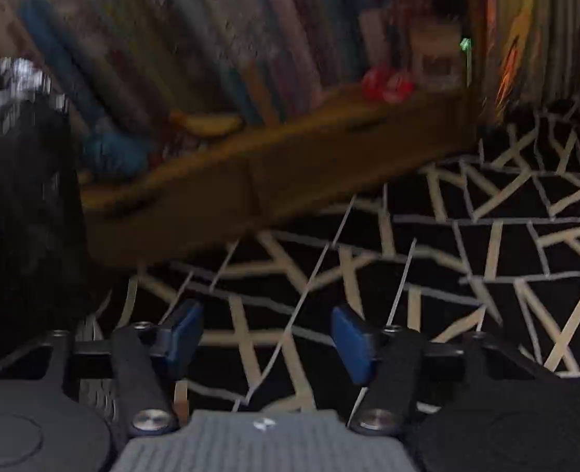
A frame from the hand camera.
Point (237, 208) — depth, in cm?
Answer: Approx. 36.1 cm
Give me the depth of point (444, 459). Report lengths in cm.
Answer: Approx. 4.7 cm
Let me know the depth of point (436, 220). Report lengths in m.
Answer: Approx. 0.340 m
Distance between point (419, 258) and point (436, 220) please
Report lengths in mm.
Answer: Approx. 48 mm
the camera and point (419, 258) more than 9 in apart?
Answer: Yes
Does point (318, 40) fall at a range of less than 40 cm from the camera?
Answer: Yes
